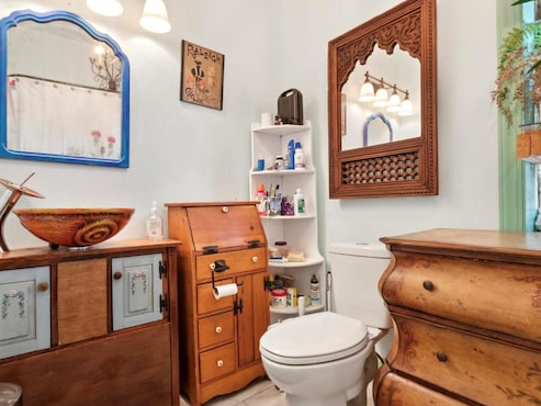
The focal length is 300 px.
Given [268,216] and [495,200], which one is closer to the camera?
[495,200]

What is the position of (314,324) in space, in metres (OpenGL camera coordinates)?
(0.21, -0.59, -1.47)

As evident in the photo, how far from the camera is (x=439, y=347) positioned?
1135 millimetres

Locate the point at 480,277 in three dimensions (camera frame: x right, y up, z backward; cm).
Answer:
(70, -25, -105)

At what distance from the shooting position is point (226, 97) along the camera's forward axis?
7.28 feet

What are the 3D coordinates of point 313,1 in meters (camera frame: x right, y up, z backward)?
(0.32, 1.52, -2.32)

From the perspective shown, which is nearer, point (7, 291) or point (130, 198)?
point (7, 291)

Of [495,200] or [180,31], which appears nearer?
[495,200]

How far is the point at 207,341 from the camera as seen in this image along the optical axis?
1.61 metres

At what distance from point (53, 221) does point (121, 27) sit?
4.05 ft

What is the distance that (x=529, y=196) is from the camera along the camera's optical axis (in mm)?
1443

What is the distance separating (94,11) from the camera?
1589 millimetres

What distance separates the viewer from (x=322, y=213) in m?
2.25

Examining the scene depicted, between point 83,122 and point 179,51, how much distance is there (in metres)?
0.79

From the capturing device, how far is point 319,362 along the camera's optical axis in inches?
46.7

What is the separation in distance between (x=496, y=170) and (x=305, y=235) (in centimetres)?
123

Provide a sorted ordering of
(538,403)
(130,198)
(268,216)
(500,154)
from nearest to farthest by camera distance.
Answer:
(538,403) → (500,154) → (130,198) → (268,216)

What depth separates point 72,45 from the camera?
1.59m

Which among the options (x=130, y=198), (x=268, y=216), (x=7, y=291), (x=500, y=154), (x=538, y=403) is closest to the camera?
(x=538, y=403)

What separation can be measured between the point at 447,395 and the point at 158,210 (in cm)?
165

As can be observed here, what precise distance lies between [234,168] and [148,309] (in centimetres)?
114

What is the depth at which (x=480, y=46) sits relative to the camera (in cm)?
156

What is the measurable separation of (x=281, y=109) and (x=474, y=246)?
5.29 feet
